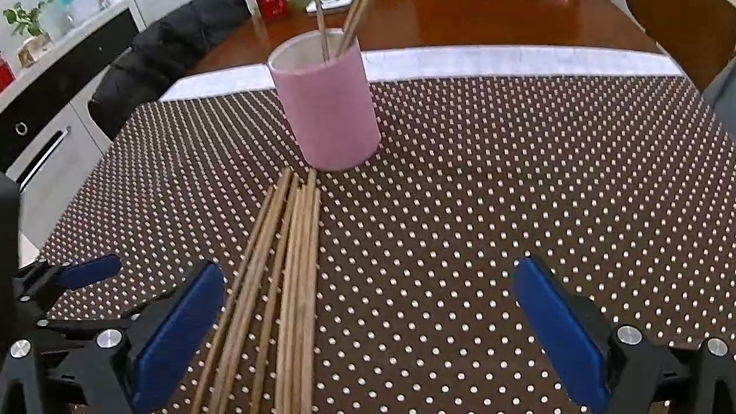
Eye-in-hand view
Exceeds 20 centimetres in width: the pink cup?
Answer: no
Depth estimate for the pink cup, please. Give it in centimetres.
Answer: around 29.4 centimetres
Give the true size of the pink cup along its longest axis. Give it in centimetres.
Answer: around 13.4 centimetres
